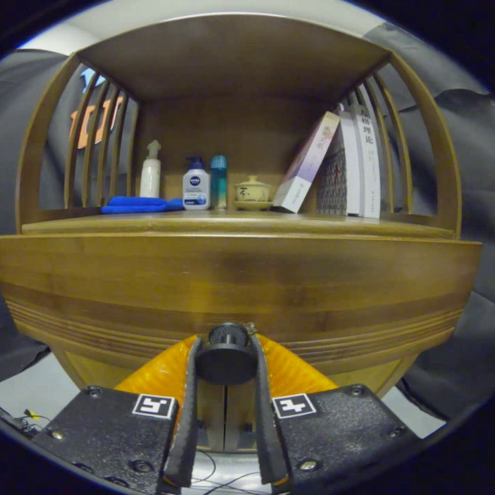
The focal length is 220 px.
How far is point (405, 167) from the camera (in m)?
0.227
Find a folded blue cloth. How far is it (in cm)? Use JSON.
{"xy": [139, 203], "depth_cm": 37.6}
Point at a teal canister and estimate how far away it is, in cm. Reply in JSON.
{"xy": [218, 179], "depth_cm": 46.6}
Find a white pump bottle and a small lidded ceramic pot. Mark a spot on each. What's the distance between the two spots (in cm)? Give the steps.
White pump bottle: pixel (150, 172), depth ≈ 45.0 cm
Small lidded ceramic pot: pixel (251, 192), depth ≈ 42.3 cm
Difference in the image plane ≈ 23.5 cm
Depth difference = 45.0 − 42.3 = 2.7 cm
Straight-line distance = √(difference in the image plane² + depth difference²) = √(23.5² + 2.7²) = 23.7 cm
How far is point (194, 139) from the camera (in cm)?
47.4
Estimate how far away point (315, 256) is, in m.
0.158
